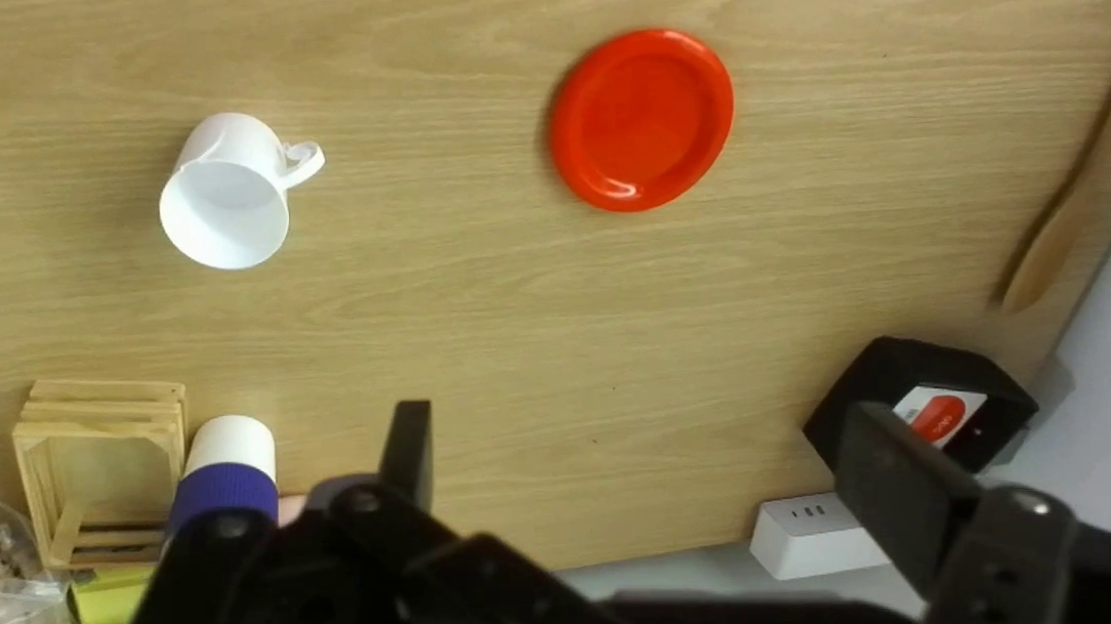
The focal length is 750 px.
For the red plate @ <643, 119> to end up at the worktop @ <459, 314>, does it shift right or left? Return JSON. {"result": "left"}
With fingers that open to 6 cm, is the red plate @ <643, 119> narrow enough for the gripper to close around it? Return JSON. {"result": false}
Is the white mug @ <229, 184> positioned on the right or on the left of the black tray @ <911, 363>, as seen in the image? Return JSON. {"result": "left"}
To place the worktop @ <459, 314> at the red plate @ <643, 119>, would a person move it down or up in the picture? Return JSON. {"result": "up"}
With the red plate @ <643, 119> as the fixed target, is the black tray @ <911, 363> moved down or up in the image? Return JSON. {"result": "up"}
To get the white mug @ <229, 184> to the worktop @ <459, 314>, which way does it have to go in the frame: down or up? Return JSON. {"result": "down"}
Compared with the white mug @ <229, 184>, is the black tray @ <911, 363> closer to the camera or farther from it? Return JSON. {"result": "farther"}
